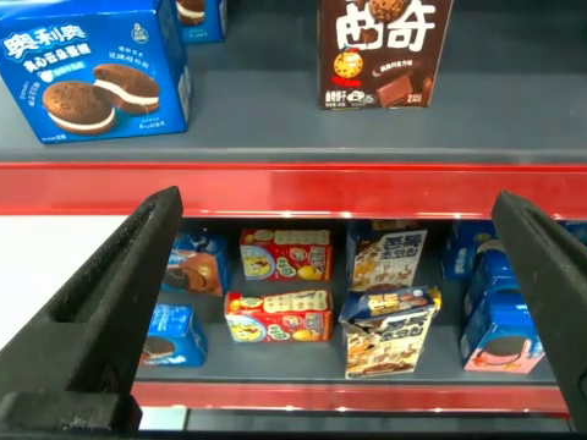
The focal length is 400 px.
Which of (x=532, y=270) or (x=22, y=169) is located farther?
(x=22, y=169)

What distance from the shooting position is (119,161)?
29.9 cm

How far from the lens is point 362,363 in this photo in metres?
0.558

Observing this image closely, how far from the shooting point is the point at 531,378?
56.8cm

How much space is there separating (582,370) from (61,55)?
313 millimetres

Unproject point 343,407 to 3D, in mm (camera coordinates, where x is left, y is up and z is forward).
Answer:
(-77, -288, 603)

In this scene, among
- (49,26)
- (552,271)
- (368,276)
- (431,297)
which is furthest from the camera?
(368,276)

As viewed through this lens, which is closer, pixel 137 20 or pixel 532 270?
pixel 532 270

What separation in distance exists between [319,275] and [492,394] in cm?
31.9

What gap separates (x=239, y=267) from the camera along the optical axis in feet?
2.337

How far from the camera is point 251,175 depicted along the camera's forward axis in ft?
0.963

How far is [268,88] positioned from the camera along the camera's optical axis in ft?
1.167

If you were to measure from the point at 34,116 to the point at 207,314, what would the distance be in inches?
17.60

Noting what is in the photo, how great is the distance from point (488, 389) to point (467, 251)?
0.215 m

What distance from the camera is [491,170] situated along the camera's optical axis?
0.282 metres

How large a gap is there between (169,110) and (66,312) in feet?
0.788

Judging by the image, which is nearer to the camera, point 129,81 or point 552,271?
point 552,271

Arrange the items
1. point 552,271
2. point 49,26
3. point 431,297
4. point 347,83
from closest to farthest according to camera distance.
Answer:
point 552,271
point 49,26
point 347,83
point 431,297

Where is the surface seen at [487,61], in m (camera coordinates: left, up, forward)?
(-0.191, 0.156, 0.384)

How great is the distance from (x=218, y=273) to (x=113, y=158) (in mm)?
381

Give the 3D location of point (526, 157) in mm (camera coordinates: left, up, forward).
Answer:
(-169, 46, 281)

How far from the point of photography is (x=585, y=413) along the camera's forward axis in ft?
0.273

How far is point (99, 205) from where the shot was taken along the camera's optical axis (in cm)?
31.1
